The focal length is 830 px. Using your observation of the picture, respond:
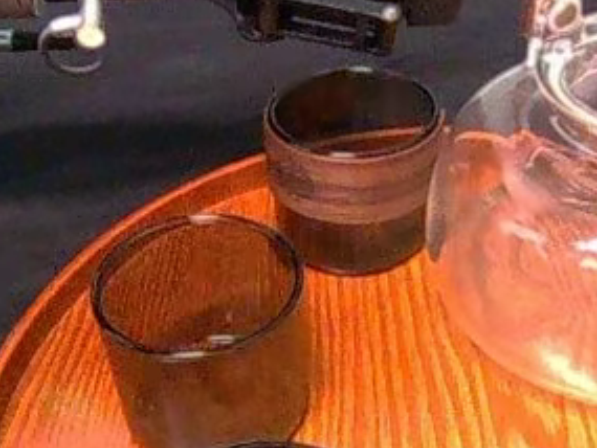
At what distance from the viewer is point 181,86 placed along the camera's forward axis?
492 millimetres

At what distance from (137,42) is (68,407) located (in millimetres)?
310

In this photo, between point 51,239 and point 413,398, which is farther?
point 51,239

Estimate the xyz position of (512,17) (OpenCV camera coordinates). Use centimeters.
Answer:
(13.1, -12.5, 53.5)

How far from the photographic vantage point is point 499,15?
539mm

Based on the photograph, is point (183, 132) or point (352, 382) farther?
point (183, 132)

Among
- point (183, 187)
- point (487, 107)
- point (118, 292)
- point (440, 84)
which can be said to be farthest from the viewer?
point (440, 84)

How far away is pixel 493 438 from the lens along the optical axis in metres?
0.272

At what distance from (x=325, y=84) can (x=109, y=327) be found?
16.4cm

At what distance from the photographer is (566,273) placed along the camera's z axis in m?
0.258

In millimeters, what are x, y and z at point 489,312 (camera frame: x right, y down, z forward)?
(64, 30, 279)

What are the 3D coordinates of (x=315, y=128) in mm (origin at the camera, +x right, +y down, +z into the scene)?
(7, -40, 364)

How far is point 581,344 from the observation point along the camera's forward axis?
0.261 metres

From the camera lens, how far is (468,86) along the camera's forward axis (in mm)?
471

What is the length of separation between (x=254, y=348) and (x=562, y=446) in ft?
0.362

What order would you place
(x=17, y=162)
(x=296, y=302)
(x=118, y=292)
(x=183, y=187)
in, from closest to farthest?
(x=296, y=302)
(x=118, y=292)
(x=183, y=187)
(x=17, y=162)

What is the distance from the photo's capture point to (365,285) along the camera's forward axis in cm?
33.8

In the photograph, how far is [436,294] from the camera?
0.331m

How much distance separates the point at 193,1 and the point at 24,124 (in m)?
0.174

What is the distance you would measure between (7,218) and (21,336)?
0.106m

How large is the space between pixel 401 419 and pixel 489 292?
0.053 meters

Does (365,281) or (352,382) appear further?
(365,281)

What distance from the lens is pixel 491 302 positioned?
277 mm
